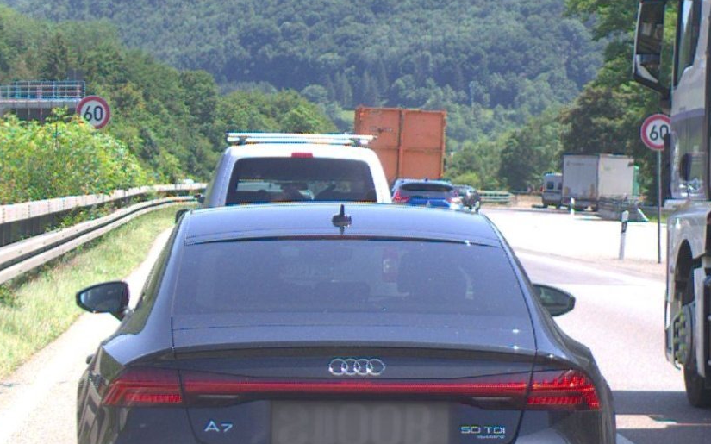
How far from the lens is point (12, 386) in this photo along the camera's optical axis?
20.6m

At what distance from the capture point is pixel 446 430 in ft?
30.5

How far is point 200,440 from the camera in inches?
367

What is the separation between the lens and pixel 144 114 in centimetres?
6147

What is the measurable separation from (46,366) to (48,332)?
3319 mm

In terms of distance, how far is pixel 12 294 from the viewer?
89.3 feet

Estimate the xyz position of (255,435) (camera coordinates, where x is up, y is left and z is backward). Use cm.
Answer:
(-68, 32, -939)

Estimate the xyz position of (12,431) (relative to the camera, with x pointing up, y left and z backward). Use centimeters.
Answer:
(-124, 203, -1746)

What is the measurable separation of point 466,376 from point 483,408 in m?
0.12

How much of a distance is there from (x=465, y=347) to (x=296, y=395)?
0.56 meters

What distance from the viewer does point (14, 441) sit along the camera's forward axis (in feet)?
55.3

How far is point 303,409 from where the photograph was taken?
9211 millimetres

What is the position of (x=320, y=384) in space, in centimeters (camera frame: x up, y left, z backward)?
(-51, 11, -924)

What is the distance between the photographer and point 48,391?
20268mm

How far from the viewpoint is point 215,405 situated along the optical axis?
9341mm
